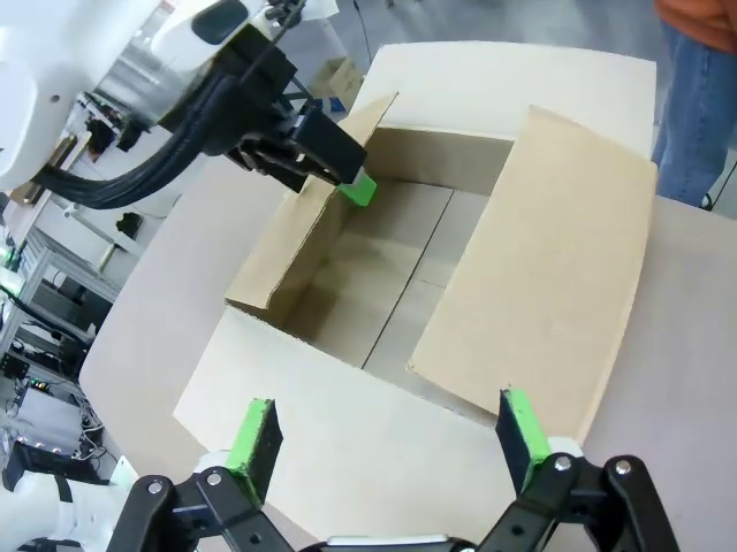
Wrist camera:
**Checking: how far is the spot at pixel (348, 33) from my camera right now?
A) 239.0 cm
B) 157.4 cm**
A) 239.0 cm

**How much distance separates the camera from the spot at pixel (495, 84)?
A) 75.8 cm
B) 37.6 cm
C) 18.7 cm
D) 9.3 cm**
B) 37.6 cm

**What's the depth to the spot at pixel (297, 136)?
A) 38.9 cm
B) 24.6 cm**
B) 24.6 cm

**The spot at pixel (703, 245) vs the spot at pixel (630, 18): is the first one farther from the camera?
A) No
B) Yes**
A) No

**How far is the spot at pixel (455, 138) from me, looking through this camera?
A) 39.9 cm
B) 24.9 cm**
A) 39.9 cm

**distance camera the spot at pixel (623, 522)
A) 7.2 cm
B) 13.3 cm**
A) 7.2 cm

